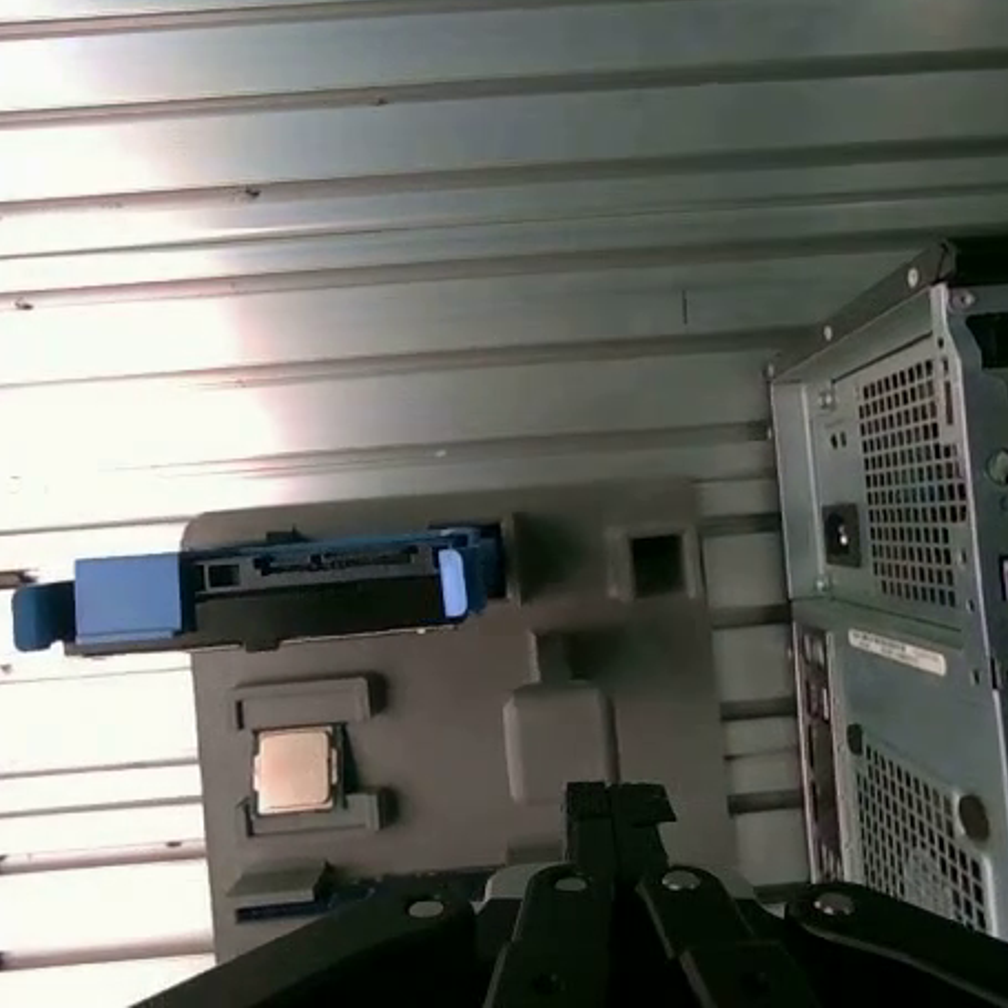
<question>How wide should I open the fingers to get around the small square chip in cm? Number only.</question>
<answer>3.5</answer>
<question>What distance separates the small square chip located at (x=297, y=769) from the disk located at (x=282, y=588) in cm? Number only.</question>
<answer>16.5</answer>
<question>Is the disk nearer to the camera than the small square chip, or the other way round?</question>
<answer>disk</answer>
